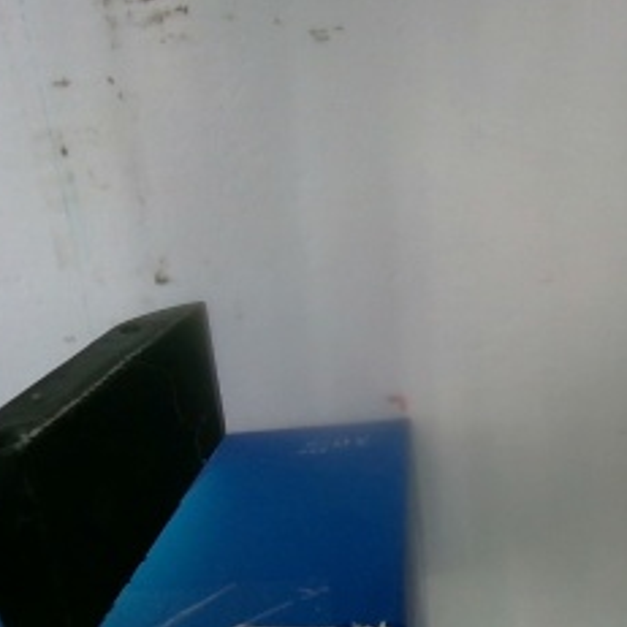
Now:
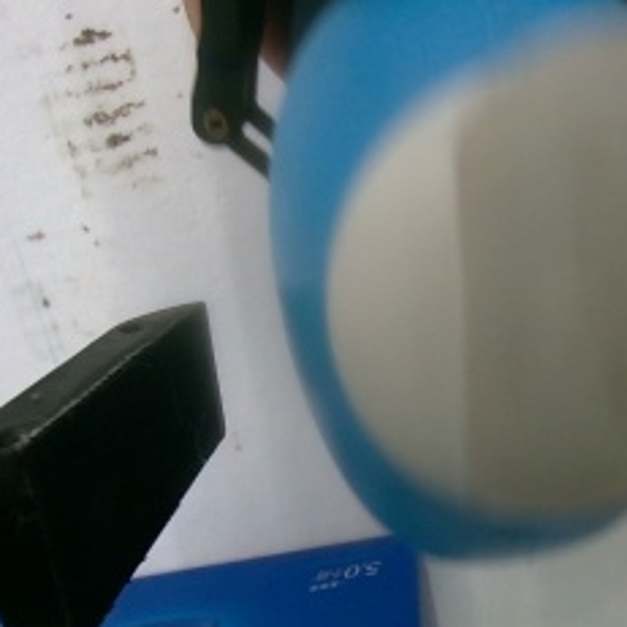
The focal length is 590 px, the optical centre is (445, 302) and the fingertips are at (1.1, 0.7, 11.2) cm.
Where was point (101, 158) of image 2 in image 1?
[133, 11]
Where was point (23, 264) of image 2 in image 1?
[45, 110]
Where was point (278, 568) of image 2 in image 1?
[267, 439]
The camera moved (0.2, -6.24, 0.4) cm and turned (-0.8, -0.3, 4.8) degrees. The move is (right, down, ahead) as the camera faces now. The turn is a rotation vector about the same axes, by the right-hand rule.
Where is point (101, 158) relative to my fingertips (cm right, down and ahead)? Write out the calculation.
Match in image 1: (133, 11)
Lens distortion: small
Without the rotation = (133, 11) rotated by (0.8, 0.3, -4.8) degrees = (111, 29)
Parallax in y = 29 - 158 = -129 px
Pixels from centre = 29 - 302 = -273 px
Depth = (focal length * move down - pixels from centre * move ahead) / parallax = (590 * (-6.24) - (-273) * 0.4) / (-129) = (-3681.6 - (-109.2)) / (-129) = -3572.4 / (-129) = 27.7 cm
Right of the camera ≈ -16.3 cm
Down from the camera ≈ -6.8 cm
From the fingertips = (right, down, depth) - fingertips = (-16.3, -6.8, 27.7) - (1.1, 0.7, 11.2) = (-17.4, -7.5, 16.5) cm
Between the fingers? no
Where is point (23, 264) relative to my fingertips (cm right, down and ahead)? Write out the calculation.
Match in image 1: (45, 110)
Lens distortion: small
Without the rotation = (45, 110) rotated by (0.8, 0.3, -4.8) degrees = (33, 136)
Parallax in y = 136 - 264 = -128 px
Pixels from centre = 136 - 302 = -166 px
Depth = (focal length * move down - pixels from centre * move ahead) / parallax = (590 * (-6.24) - (-166) * 0.4) / (-128) = (-3681.6 - (-66.4)) / (-128) = -3615.2 / (-128) = 28.2 cm
Right of the camera ≈ -20.4 cm
Down from the camera ≈ -1.9 cm
From the fingertips = (right, down, depth) - fingertips = (-20.4, -1.9, 28.2) - (1.1, 0.7, 11.2) = (-21.5, -2.6, 17.0) cm
Between the fingers? no
